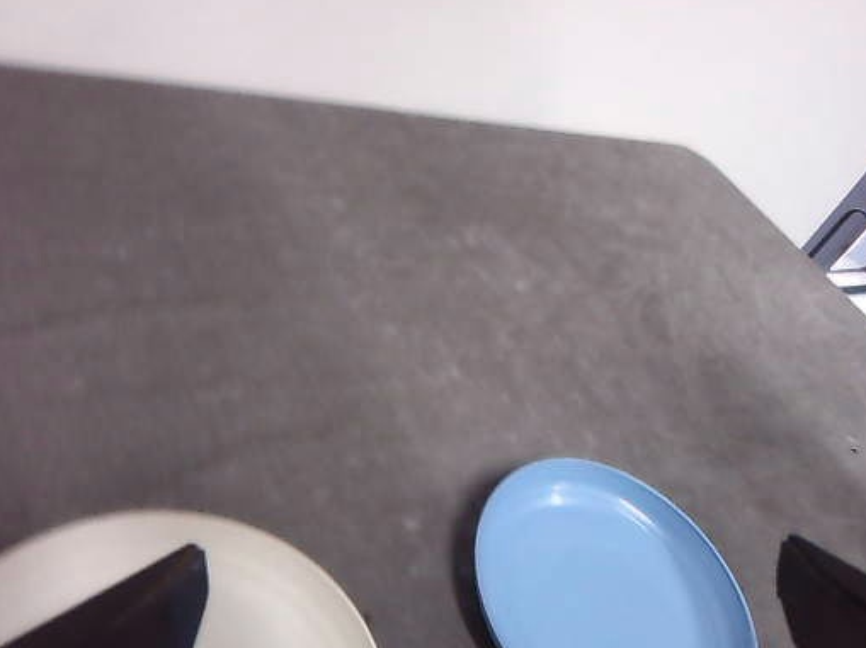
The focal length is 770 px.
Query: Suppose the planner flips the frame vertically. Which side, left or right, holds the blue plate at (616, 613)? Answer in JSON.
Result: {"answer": "right"}
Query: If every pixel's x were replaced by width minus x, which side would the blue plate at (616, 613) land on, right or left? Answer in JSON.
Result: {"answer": "left"}
